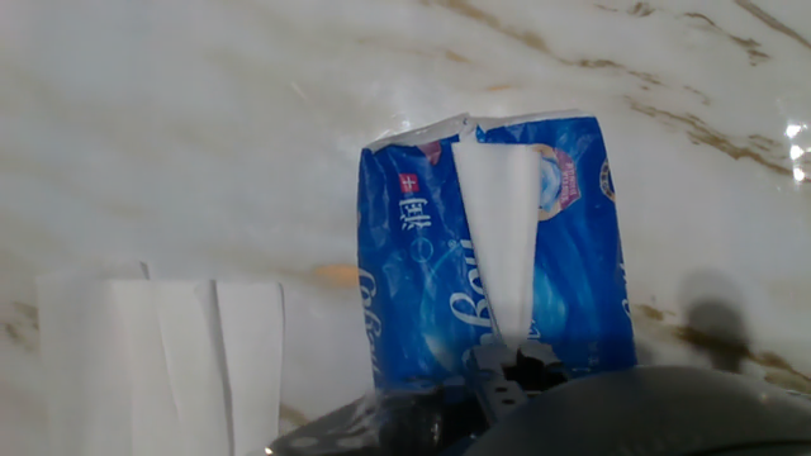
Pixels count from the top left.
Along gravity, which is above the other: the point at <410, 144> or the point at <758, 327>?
The point at <410, 144>.

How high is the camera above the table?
About 26.7 centimeters.

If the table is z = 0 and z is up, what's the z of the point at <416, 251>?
About 3.7 centimeters.

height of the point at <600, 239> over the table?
About 3.7 centimeters.

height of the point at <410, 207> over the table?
About 3.6 centimeters.

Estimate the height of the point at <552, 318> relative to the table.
About 4.5 centimeters.

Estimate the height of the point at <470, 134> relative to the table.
About 4.3 centimeters.

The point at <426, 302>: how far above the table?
About 3.9 centimeters.

